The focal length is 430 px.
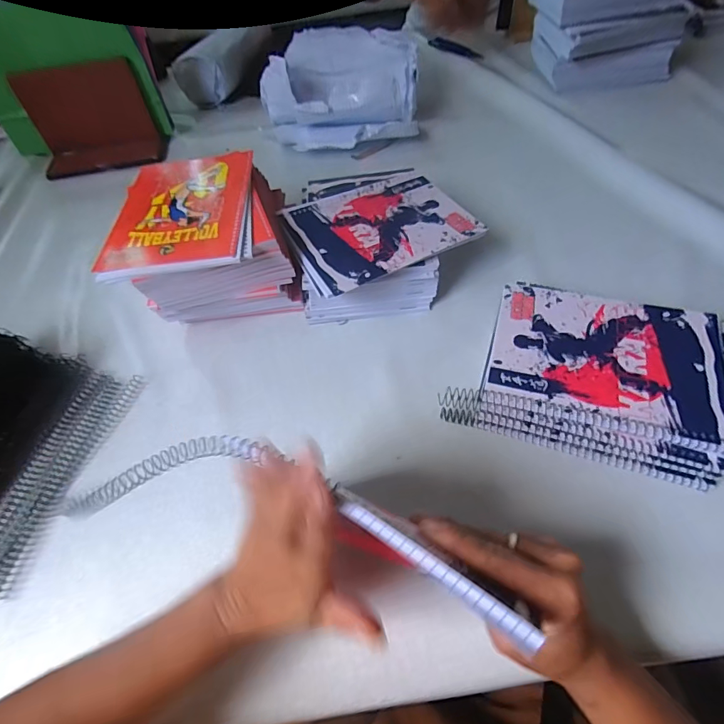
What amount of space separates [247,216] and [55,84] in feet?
1.716

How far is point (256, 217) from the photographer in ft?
1.511

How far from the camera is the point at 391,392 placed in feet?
1.449

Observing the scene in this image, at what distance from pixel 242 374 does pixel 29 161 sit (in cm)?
67.9

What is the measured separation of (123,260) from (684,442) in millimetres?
535

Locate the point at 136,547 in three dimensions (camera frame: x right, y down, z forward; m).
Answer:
(-0.195, 0.161, 0.370)

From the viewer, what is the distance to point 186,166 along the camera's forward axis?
531 millimetres

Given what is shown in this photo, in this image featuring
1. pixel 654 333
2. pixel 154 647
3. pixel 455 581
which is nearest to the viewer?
pixel 455 581

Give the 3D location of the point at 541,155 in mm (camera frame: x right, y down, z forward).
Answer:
(262, -303, 625)

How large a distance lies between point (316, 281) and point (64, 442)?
1.004 ft

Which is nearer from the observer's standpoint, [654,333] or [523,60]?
[654,333]

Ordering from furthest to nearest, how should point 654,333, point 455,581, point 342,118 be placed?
point 342,118
point 654,333
point 455,581

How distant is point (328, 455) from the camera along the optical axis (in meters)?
0.403

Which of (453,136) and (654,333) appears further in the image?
(453,136)

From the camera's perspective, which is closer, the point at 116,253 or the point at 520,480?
the point at 520,480

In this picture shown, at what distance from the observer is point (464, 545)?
23.1 cm

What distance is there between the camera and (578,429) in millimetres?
370

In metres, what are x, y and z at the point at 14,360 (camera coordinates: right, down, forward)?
(-0.355, -0.002, 0.437)

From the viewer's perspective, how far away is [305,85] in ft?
2.698

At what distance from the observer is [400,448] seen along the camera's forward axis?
0.408 meters

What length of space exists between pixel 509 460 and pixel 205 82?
2.888 ft

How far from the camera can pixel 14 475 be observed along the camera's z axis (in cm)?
41.9

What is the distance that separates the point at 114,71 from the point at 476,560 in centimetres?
88.2
